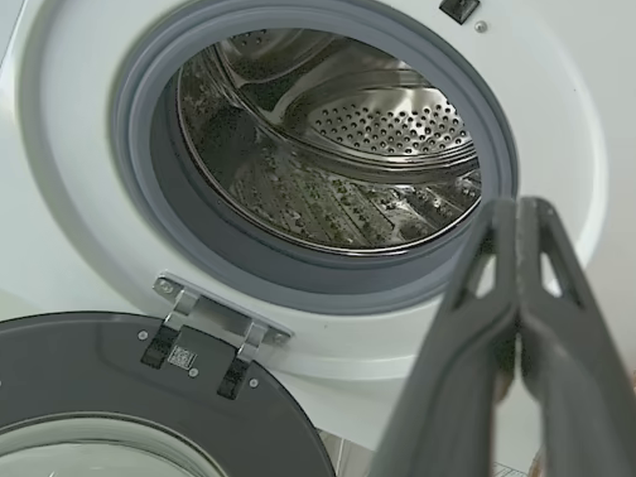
1. Tell me if the door near (20,391) is nearer to the camera than 100 centimetres.
yes
2. I'd like the distance from the camera to pixel (203,329).
approximately 68.6 centimetres
3. Which of pixel (567,41) and pixel (196,446) is at the greater distance from the camera?
pixel (196,446)
4. So how far is the door near (20,391) from pixel (203,329)?
approximately 15.3 centimetres
5. Measure the straight-line distance from pixel (164,428) to pixel (19,222).
approximately 22.5 centimetres
6. Need depth of pixel (77,385) from the camera.
approximately 62.1 centimetres
7. Q: distance between pixel (196,446) and pixel (77,385)?
approximately 11.2 centimetres
8. how far pixel (567,41) from pixel (152,229)
approximately 42.3 centimetres
